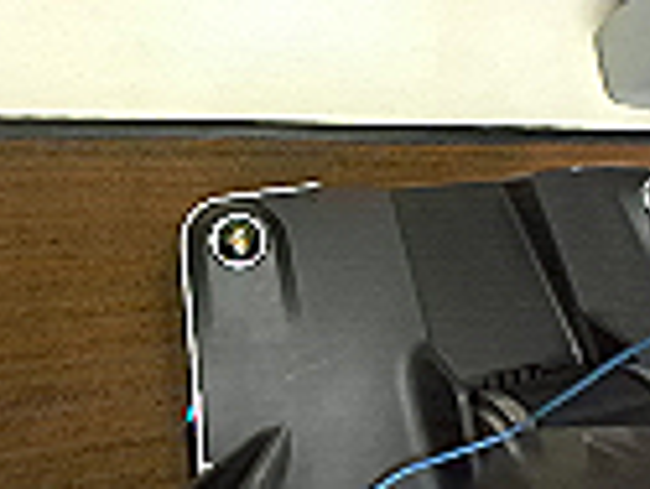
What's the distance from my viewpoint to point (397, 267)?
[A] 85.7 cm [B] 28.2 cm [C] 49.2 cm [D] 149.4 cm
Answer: C
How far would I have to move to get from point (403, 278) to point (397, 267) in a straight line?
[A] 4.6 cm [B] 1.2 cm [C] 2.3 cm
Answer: B
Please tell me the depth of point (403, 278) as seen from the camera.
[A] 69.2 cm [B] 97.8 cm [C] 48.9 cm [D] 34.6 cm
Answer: C
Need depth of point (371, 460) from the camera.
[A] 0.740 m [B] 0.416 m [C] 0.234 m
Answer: B
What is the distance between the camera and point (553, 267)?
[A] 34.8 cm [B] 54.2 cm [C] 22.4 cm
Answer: B
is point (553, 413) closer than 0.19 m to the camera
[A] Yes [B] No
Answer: B
